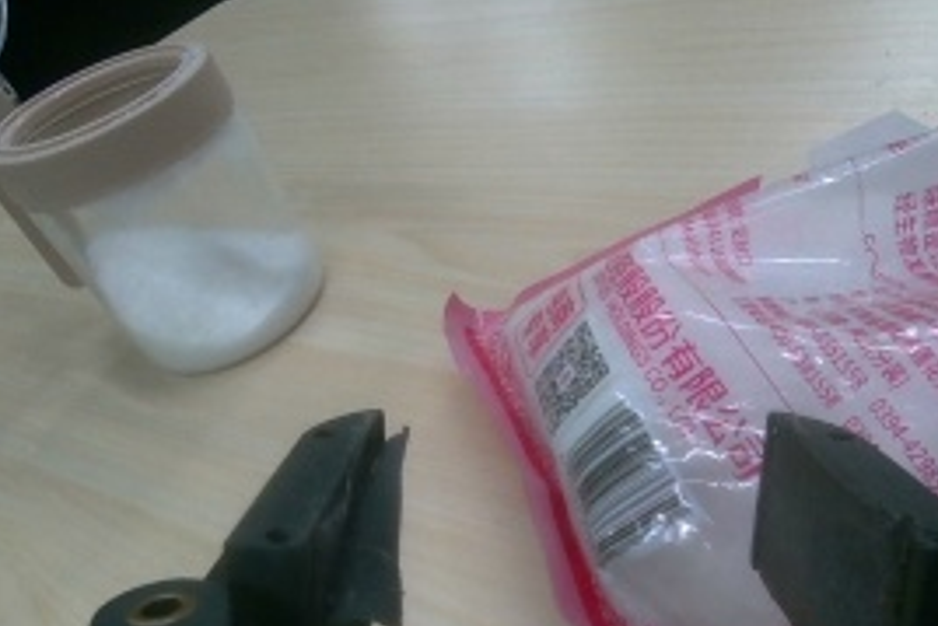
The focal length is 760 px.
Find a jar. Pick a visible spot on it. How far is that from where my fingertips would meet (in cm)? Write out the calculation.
Where the fingertips would meet: pixel (562, 456), depth ≈ 11.2 cm
Jar: pixel (176, 218), depth ≈ 24.5 cm
Forward = object depth − fingertip depth = 24.5 − 11.2 = 13.3 cm
Right of the fingertips ≈ -11.4 cm
Down from the fingertips ≈ -6.9 cm
Total distance = √(forward² + right² + down²) = √(13.3² + (-11.4)² + (-6.9)²) = 18.8 cm
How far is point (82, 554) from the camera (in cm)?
23.7
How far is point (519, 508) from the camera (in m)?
0.202
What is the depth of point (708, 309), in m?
0.158
